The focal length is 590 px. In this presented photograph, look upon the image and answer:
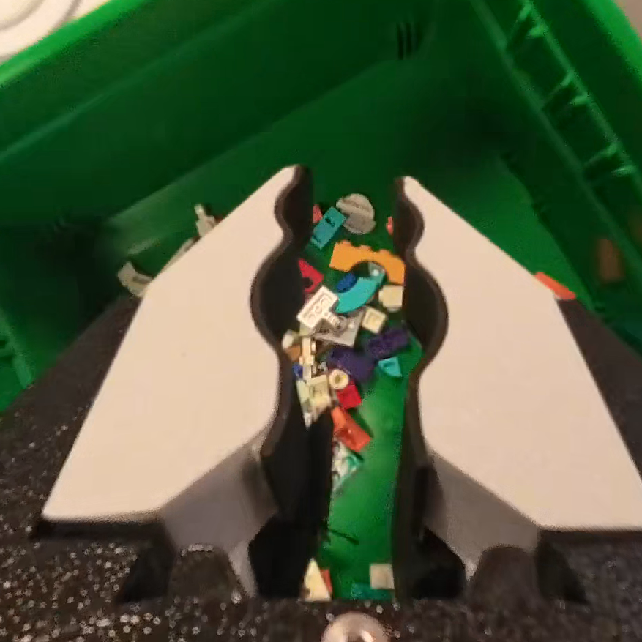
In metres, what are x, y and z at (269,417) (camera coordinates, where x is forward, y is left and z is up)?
(0.077, 0.006, -0.012)

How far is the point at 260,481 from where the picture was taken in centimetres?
7.3

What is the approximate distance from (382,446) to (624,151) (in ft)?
0.47

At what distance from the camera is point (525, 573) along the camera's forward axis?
6.2 cm

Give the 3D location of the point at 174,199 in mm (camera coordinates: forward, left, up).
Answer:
(249, 61, 53)

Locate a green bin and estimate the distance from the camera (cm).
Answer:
[178, 72], 17.9 cm

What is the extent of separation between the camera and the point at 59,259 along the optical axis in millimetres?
254

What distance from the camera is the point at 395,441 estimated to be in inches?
9.51

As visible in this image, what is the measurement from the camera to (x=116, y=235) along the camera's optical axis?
0.831ft

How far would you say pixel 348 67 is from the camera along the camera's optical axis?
0.22 meters

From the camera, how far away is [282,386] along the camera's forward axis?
0.266 ft

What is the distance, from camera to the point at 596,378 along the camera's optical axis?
0.08m
